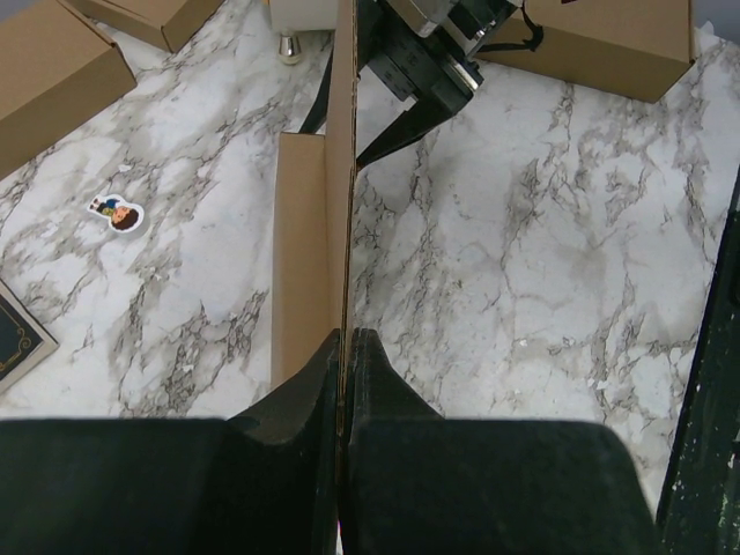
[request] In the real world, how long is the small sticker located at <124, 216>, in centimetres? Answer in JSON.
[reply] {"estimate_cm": 4.8}
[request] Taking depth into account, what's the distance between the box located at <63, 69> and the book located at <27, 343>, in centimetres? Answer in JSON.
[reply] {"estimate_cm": 24.2}
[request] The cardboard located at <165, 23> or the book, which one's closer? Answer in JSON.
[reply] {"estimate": "book"}
